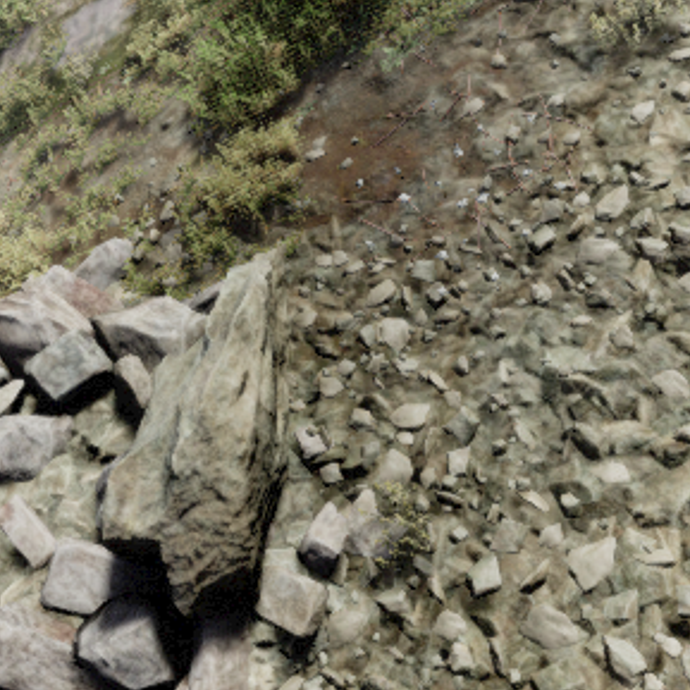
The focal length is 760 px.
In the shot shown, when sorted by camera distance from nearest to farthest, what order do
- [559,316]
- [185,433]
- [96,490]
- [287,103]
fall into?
[185,433]
[559,316]
[96,490]
[287,103]

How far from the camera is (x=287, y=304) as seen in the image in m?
4.72

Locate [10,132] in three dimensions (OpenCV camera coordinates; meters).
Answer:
(-3.17, -2.01, 7.08)

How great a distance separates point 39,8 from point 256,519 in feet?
21.4

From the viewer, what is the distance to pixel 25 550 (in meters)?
4.06

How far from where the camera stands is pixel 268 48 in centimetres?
571

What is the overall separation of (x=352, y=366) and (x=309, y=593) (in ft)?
4.07

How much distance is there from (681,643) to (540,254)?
197 centimetres

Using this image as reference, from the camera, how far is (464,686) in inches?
135

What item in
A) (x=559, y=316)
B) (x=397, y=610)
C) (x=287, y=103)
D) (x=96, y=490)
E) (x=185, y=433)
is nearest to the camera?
(x=185, y=433)

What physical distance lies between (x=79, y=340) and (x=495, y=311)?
250cm

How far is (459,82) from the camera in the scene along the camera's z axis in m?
4.91

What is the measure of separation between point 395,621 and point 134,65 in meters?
5.09

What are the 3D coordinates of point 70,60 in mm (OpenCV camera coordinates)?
(-2562, -2642, 6962)

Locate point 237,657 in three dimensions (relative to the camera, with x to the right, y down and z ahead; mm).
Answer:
(-531, 1520, 3732)

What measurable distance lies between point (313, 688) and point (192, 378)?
63.0 inches

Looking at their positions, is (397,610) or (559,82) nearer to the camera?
(397,610)

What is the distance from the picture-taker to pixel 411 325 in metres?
4.28

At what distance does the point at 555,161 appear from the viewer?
433 cm

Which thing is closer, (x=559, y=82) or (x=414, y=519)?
(x=414, y=519)

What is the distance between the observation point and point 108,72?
6796 mm

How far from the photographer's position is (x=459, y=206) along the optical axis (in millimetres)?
4254

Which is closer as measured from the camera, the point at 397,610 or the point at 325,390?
the point at 397,610
